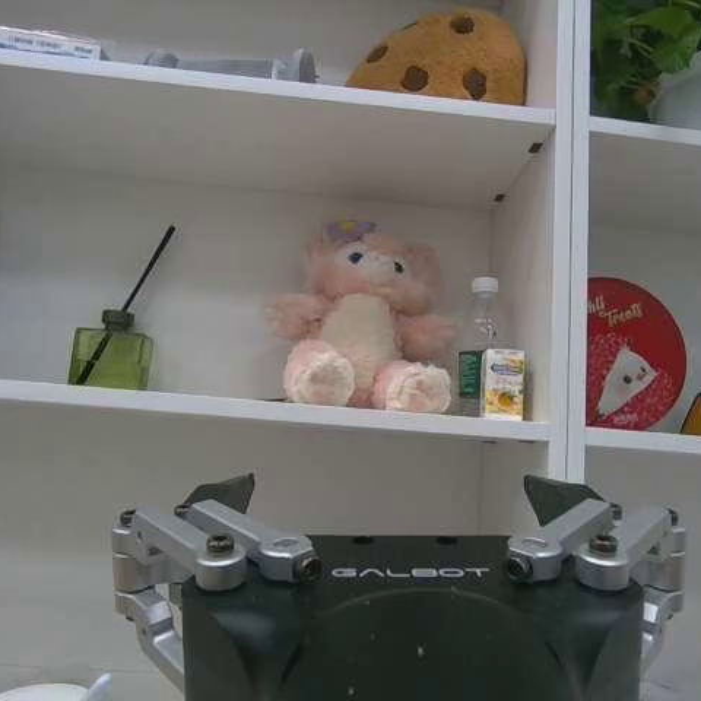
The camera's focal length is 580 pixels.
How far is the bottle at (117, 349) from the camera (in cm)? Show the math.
Real size: about 10.0 cm
Edges: (73, 344), (152, 354)
Size in pixels = sqrt((152 - 73)^2 + (354 - 344)^2) = 80 px
Distance = focal length * real size / size in pixels = 580 * 10.0 / 80 = 72.5 cm
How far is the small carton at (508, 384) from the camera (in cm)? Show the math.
Real size: about 4.5 cm
Edges: (483, 383), (525, 385)
Size in pixels = sqrt((525 - 483)^2 + (385 - 383)^2) = 42 px
Distance = focal length * real size / size in pixels = 580 * 4.5 / 42 = 62.1 cm
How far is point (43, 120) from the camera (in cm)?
68.1
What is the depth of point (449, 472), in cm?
78.9
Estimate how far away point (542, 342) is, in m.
0.609
